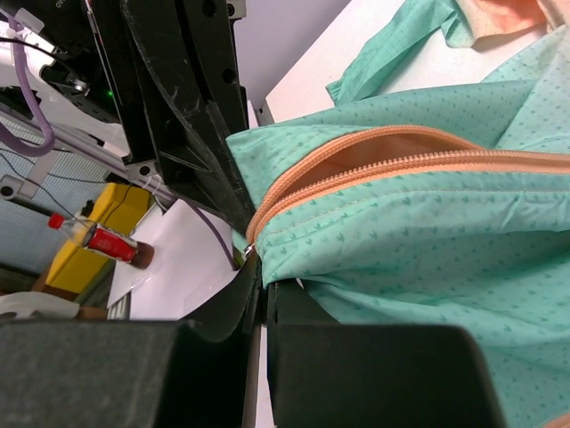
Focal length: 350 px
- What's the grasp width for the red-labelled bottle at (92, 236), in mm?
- 59 mm
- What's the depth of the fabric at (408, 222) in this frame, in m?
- 0.118 m
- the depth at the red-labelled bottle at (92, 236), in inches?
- 29.7 in
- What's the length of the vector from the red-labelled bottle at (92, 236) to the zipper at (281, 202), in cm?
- 75.5 cm
